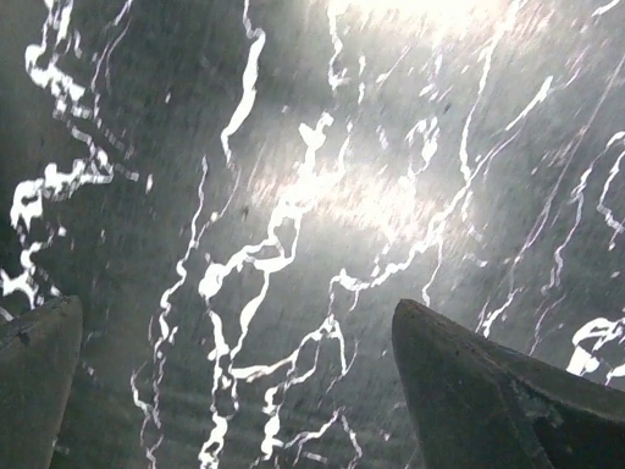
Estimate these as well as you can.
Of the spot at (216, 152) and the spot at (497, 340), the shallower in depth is the spot at (216, 152).
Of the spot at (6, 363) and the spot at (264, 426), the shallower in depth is the spot at (6, 363).
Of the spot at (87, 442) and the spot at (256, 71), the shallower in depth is the spot at (256, 71).
